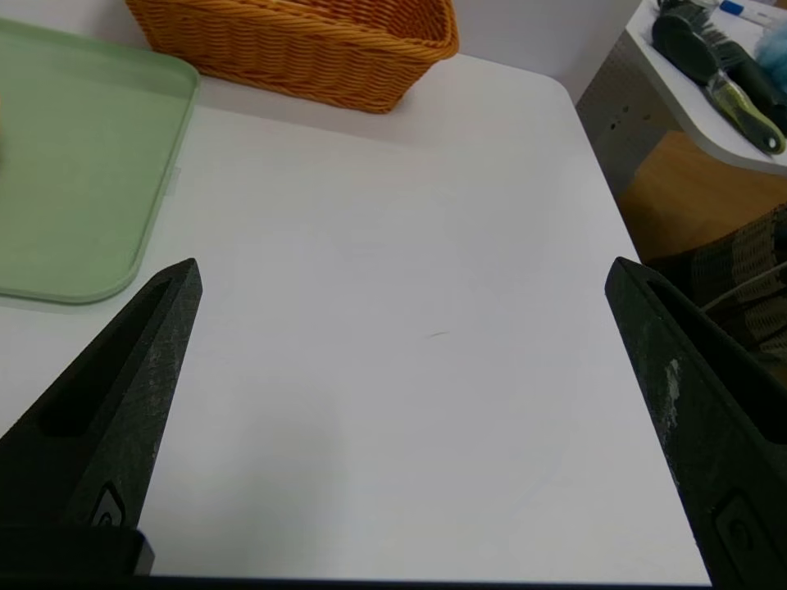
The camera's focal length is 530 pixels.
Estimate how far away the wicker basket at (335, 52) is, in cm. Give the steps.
Physical span ≈ 23.7 cm
Edge pixels: (176, 56), (452, 56)
Span in pixels = 452 - 176 = 276 px
Distance = focal length × physical span / span in pixels = 530 × 23.7 / 276 = 45.5 cm
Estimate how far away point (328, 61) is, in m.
0.445
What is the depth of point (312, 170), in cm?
43.2
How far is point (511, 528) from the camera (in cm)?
29.0
